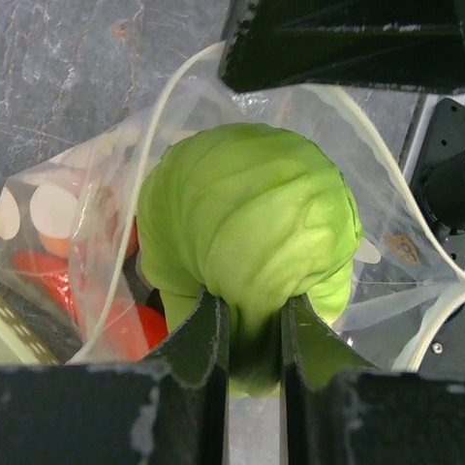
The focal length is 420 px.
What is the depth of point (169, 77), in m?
0.344
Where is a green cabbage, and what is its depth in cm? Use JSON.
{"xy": [248, 223], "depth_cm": 10.8}
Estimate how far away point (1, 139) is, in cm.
30.1
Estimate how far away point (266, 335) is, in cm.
9.2
